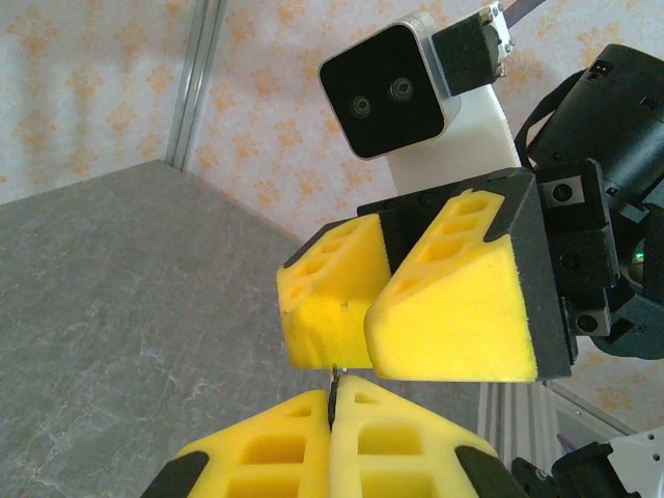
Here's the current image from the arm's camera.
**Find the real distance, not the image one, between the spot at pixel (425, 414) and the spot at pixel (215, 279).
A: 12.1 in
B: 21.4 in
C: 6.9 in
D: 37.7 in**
B

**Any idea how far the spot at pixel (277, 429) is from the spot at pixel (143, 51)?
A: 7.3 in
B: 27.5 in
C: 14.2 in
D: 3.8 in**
B

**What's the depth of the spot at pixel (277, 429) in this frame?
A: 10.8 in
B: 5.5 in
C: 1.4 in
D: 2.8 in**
D

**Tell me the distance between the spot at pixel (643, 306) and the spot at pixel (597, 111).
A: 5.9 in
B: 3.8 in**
B

